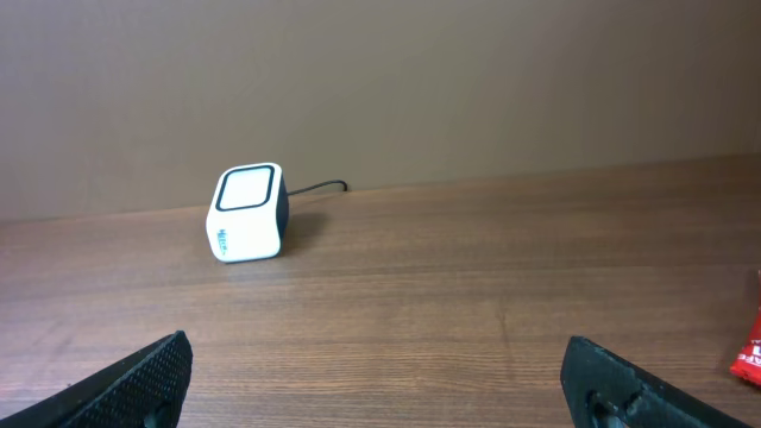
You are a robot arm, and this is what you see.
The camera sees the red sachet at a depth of 27.2 centimetres.
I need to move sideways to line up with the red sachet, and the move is 25.7 centimetres right.
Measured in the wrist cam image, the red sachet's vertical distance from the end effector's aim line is 14.2 centimetres down.
